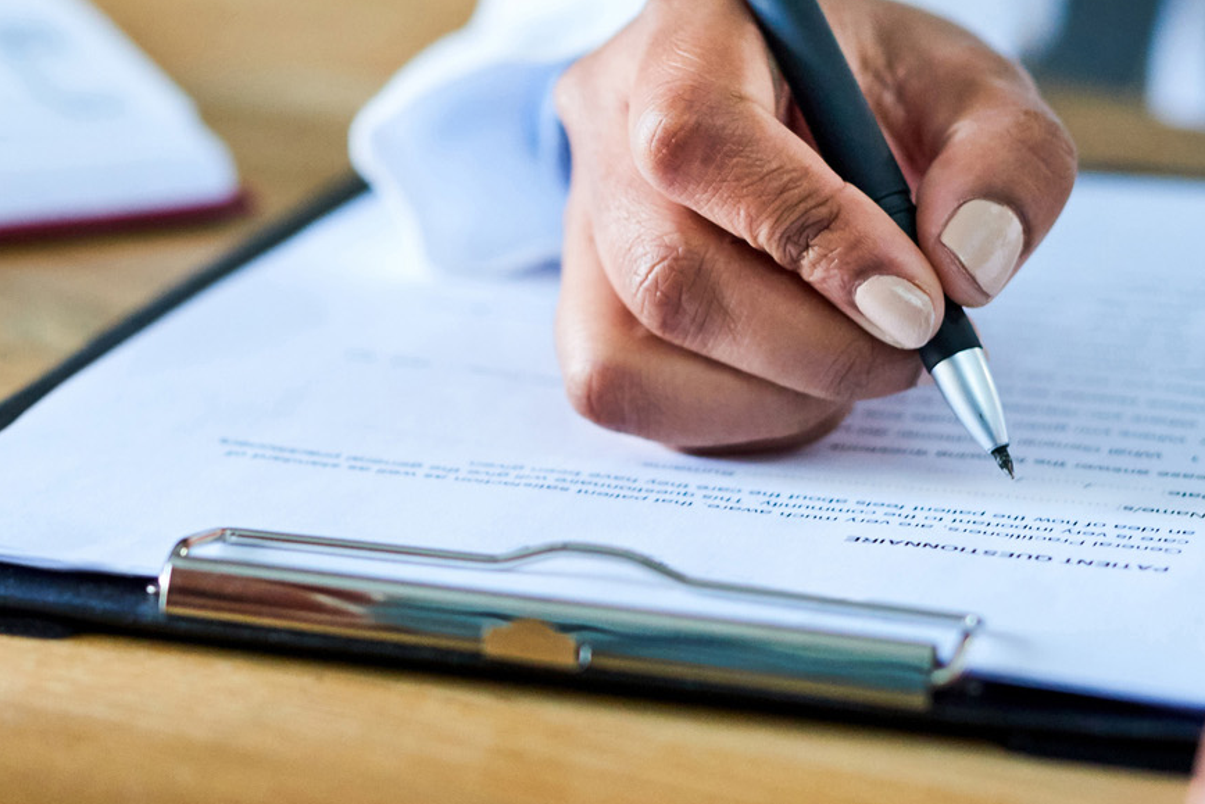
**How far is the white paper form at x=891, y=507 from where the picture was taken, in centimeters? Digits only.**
56.1

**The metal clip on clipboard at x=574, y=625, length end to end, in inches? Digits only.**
4.3

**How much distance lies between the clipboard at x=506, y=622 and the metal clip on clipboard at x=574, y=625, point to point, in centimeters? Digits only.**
1.0

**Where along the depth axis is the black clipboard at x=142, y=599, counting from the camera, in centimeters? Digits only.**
53.5

